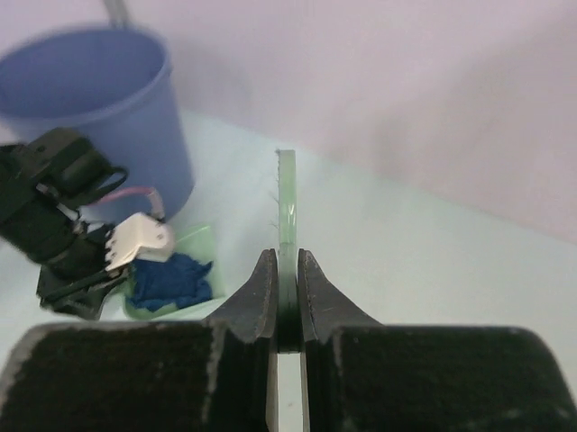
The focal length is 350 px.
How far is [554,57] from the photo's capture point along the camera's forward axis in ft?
1.402

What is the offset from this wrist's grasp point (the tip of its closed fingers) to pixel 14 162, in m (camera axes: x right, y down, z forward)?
(-0.260, -0.070, 0.179)

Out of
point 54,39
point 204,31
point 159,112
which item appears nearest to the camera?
point 159,112

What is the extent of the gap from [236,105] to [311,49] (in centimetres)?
24.2

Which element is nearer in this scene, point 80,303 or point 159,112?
point 80,303

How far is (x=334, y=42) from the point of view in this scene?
551mm

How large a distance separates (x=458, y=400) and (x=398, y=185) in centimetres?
68.2

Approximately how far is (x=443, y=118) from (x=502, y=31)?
0.144 metres

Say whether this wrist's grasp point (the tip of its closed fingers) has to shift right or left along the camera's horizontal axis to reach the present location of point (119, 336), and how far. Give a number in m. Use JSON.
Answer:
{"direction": "left", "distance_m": 0.016}

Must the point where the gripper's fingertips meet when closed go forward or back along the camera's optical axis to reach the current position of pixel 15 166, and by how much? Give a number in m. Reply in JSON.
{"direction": "forward", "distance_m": 0.177}

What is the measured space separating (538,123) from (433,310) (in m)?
0.307

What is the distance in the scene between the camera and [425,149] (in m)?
0.612

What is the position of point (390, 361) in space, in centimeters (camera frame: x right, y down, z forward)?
(0.9, 1.3, 3.3)

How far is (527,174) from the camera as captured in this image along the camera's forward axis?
55.2 centimetres

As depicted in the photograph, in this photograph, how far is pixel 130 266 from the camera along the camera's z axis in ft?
1.295

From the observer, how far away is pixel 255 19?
58.9cm

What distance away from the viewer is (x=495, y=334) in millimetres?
35

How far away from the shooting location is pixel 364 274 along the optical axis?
1.883ft

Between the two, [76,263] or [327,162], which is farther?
[327,162]

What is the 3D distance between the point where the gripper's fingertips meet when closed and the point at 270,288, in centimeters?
4.9

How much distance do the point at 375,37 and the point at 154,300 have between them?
0.489 meters

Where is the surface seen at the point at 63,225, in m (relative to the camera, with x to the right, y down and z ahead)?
(-0.232, 0.007, 0.353)

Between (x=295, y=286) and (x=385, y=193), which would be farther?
(x=385, y=193)

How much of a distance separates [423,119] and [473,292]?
0.946ft

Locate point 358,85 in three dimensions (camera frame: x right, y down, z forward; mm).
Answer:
(110, -221, 586)

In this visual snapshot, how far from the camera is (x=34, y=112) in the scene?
1.715ft

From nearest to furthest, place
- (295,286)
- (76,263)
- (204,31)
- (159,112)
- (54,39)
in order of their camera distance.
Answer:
(295,286), (76,263), (159,112), (54,39), (204,31)
